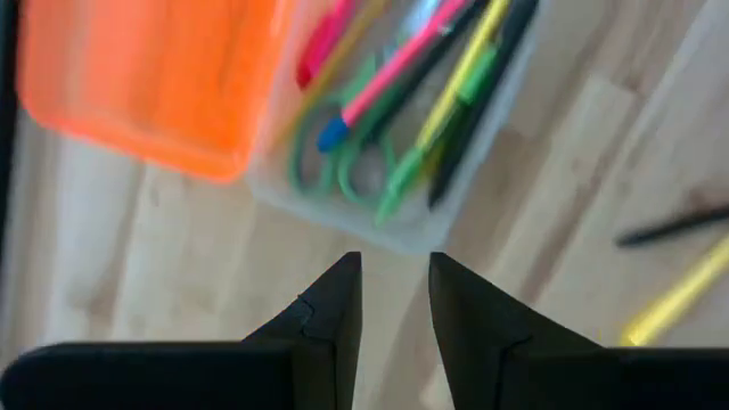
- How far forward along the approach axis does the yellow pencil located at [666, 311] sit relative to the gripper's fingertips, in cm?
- 12.6 cm
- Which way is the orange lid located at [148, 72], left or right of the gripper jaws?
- Left
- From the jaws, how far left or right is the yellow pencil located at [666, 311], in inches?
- Right 8.1 in
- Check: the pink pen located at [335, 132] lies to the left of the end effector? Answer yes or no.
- Yes
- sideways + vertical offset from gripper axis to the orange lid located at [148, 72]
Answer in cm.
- Left 15.5 cm, up 5.7 cm
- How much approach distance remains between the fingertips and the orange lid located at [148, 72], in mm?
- 160 mm
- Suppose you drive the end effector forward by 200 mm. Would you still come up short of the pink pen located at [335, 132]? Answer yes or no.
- No
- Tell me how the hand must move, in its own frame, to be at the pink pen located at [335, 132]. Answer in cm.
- Left 3.1 cm, up 2.0 cm, forward 14.0 cm
